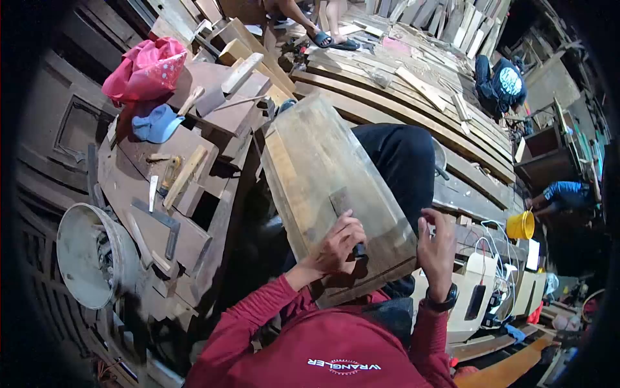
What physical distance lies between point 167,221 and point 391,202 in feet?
1.908

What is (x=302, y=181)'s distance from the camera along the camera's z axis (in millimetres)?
509

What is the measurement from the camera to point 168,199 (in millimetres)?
434

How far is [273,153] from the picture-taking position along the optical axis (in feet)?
1.916

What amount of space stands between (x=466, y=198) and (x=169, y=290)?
6.728ft

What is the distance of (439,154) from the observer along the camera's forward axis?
3.777 feet

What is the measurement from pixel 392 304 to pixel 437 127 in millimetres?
1355

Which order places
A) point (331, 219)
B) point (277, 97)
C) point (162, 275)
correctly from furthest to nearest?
point (277, 97) → point (162, 275) → point (331, 219)

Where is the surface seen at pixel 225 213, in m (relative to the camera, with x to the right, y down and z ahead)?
(-0.352, 0.089, 0.701)

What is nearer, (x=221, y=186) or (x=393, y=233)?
(x=393, y=233)

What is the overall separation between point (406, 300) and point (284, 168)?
1.596 ft

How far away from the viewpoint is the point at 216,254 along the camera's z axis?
0.714m

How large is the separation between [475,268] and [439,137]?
104.6cm

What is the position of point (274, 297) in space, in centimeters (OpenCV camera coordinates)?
(-9.3, 23.1, 37.9)

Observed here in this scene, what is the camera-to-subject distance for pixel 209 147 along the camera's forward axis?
489 millimetres

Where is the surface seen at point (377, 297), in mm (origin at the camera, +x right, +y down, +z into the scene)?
(146, 260, 415)

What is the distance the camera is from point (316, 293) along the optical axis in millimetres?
424

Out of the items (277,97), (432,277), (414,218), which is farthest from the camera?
(277,97)

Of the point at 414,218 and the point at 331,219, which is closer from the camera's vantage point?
the point at 414,218

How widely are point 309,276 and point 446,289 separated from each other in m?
0.272

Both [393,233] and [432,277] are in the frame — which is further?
[393,233]

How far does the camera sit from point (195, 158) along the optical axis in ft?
1.517

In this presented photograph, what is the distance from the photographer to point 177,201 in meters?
0.450
